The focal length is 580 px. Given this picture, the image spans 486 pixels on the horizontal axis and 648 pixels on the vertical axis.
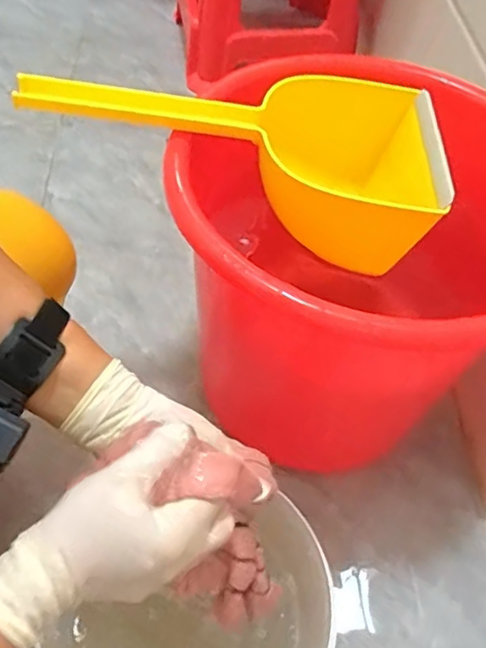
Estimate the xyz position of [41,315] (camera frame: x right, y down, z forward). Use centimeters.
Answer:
(-13.4, -0.6, 37.8)

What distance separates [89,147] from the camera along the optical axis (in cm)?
104.0

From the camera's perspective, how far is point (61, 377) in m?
0.369

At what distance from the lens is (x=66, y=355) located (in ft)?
1.219

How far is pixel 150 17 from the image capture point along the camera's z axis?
1302 mm

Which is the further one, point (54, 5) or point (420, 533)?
point (54, 5)

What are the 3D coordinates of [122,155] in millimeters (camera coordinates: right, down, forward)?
(-222, -309, 1050)

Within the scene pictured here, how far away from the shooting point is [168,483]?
1.075ft

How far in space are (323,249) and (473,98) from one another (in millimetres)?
226

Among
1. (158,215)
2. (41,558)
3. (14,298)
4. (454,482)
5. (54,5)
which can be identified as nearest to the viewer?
(41,558)

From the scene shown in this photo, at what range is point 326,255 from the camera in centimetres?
57.8

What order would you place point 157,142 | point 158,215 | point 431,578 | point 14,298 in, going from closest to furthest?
point 14,298 → point 431,578 → point 158,215 → point 157,142

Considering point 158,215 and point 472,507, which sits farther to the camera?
point 158,215

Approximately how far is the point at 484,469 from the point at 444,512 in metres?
0.070

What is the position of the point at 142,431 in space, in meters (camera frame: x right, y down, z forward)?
(-0.061, 0.065, 0.350)

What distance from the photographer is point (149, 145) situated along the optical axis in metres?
1.071

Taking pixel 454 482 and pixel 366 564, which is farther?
pixel 454 482

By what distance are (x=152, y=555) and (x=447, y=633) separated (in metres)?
0.446

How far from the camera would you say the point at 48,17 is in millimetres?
1252

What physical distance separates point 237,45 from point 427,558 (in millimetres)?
912

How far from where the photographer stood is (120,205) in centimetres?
96.3

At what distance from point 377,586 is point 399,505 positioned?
98mm

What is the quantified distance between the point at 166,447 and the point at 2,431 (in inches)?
4.13
